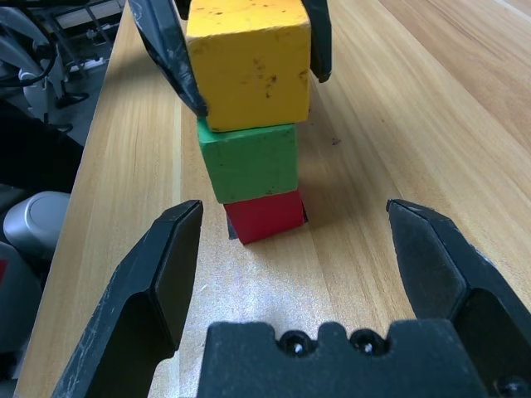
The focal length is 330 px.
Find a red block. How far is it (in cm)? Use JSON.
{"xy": [262, 217], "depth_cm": 18.0}
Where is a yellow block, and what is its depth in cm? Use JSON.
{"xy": [247, 45], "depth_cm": 10.3}
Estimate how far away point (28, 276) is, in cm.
37.7
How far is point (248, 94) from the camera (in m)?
0.116
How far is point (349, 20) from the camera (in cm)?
33.7
